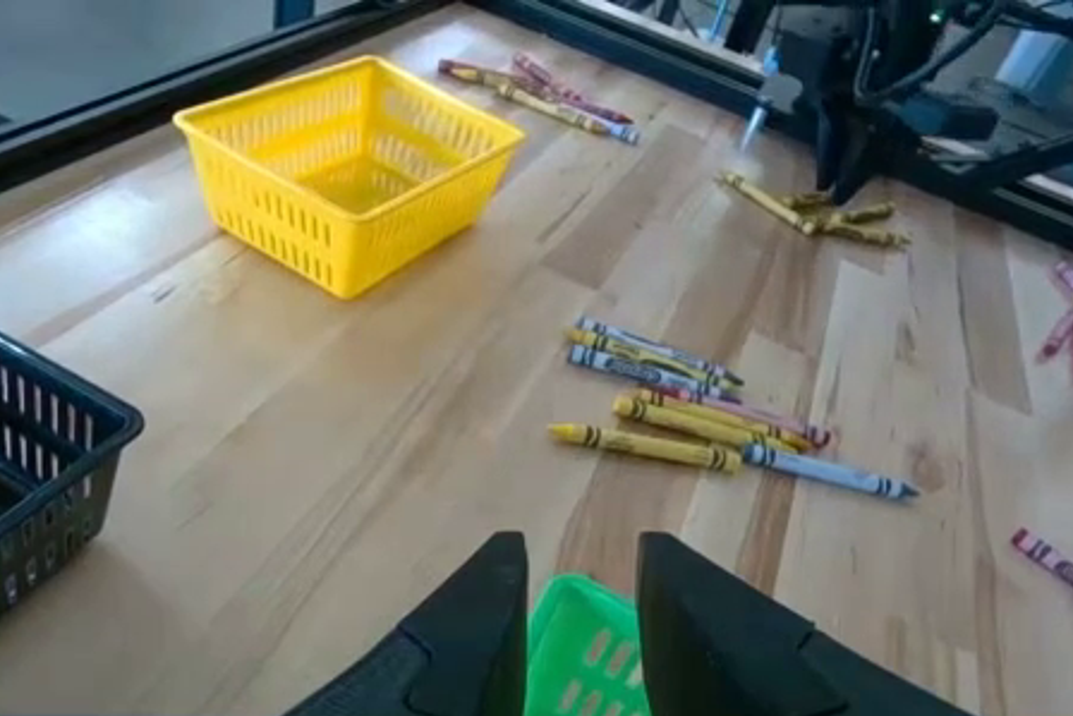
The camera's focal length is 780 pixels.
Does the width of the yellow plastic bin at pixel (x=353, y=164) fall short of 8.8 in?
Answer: yes
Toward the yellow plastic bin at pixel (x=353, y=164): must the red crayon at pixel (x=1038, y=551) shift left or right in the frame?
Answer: left
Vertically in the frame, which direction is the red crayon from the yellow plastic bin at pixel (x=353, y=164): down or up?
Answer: down
